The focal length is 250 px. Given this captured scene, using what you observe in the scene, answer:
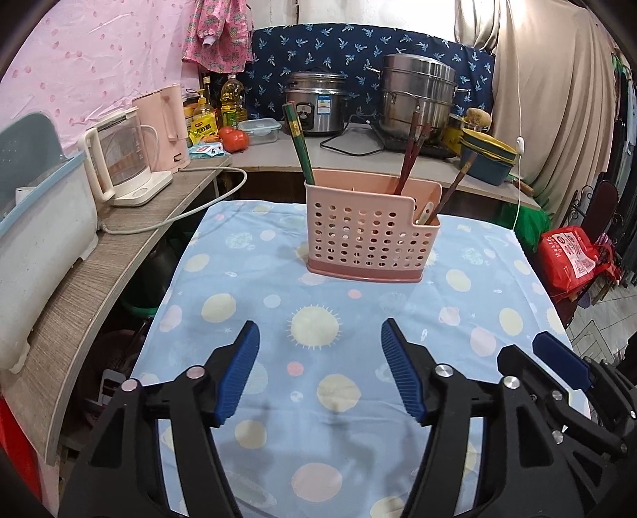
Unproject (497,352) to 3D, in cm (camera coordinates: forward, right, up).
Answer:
(26.4, 25.6, -13.4)

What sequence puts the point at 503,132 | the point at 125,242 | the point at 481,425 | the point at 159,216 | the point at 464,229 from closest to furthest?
1. the point at 481,425
2. the point at 125,242
3. the point at 159,216
4. the point at 464,229
5. the point at 503,132

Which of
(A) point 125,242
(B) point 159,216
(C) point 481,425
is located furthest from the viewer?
(B) point 159,216

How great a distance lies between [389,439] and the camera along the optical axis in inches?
7.87

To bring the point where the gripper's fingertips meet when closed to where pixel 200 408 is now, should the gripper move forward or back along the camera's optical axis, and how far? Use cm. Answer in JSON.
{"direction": "back", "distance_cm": 7.3}

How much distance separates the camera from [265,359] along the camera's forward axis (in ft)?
0.899

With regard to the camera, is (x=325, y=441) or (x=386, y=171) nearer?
(x=325, y=441)

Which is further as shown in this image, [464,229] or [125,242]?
[464,229]

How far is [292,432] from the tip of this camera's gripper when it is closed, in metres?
0.168

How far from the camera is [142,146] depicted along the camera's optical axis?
431 mm

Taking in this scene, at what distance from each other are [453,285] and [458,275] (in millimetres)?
32

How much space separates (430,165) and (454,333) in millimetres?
618

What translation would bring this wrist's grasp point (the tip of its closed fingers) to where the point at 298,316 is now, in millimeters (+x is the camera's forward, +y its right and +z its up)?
(192, -27, -43)

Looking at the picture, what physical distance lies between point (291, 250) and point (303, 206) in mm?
150

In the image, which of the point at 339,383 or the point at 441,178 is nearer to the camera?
the point at 339,383

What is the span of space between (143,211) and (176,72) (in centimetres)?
78.9

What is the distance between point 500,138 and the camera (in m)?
0.822

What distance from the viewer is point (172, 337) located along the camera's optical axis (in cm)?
28.5

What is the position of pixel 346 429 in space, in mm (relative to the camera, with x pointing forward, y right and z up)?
(212, 29, -180)

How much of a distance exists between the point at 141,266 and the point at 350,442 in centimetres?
58.1

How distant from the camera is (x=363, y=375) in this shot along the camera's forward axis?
0.853ft

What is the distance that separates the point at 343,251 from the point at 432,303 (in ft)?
0.515

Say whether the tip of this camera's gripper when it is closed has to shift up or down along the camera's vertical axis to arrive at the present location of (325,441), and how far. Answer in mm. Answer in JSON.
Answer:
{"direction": "down", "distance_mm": 154}

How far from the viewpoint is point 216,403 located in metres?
0.061

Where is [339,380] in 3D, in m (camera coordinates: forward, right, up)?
(0.257, 0.024, -0.140)

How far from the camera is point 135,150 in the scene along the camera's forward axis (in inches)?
15.78

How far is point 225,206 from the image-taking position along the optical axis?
1.756ft
